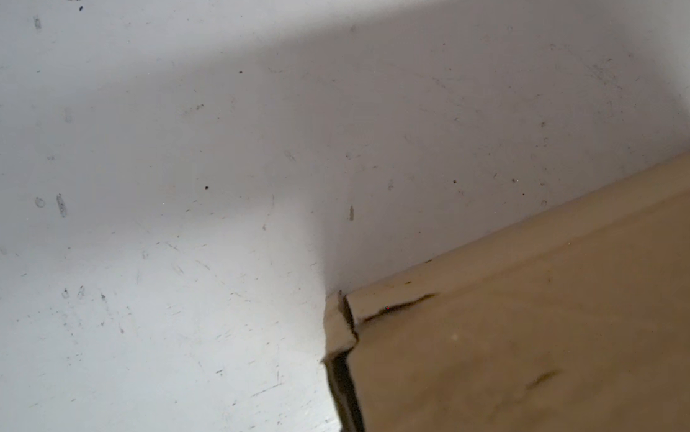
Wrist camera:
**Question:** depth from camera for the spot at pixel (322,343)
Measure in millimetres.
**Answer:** around 252 millimetres

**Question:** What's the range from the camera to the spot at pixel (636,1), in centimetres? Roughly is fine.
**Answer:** around 27 centimetres

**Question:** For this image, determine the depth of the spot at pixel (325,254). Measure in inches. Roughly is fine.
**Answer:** around 10 inches

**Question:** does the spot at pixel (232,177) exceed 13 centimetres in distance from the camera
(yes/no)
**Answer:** yes

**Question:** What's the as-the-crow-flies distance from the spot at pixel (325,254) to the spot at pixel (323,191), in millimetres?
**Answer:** around 35 millimetres

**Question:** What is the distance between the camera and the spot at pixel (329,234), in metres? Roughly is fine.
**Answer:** around 0.25 metres

